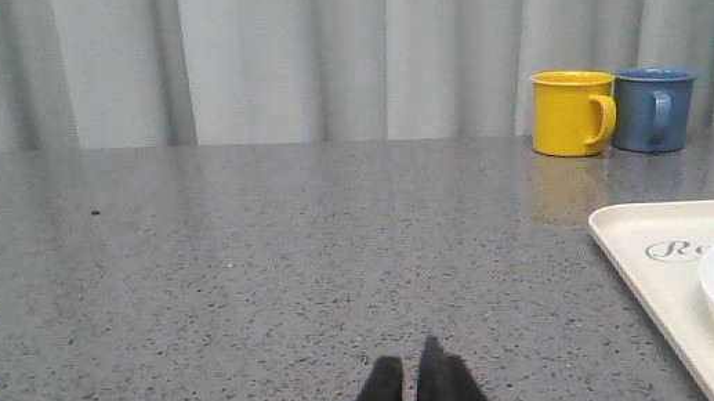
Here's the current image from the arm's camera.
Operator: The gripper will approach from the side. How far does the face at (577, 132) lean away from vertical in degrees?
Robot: about 7°
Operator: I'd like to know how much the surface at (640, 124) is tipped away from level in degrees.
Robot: about 86°
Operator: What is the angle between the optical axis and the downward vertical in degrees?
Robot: about 72°
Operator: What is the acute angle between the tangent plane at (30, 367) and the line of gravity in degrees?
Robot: about 90°
